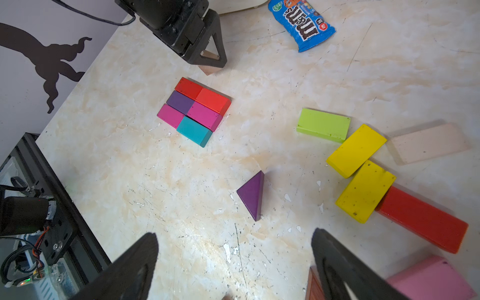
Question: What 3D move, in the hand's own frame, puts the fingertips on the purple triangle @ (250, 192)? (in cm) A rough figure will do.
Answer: 2 right, 6 down and 10 forward

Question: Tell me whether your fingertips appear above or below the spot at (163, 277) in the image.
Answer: above

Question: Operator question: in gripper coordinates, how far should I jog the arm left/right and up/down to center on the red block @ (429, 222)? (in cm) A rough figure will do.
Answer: 19 right and 5 down

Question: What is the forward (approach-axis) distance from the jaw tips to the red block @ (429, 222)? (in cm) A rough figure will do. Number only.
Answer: 5

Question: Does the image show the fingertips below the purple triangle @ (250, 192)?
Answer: yes

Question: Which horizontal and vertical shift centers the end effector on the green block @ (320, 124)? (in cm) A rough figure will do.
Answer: 11 right and 1 up

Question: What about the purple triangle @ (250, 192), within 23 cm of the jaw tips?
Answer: yes

